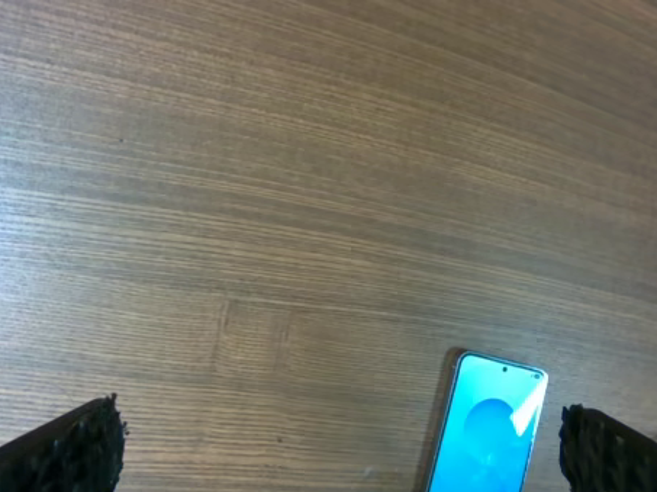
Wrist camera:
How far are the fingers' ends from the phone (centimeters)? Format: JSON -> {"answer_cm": 25.1}
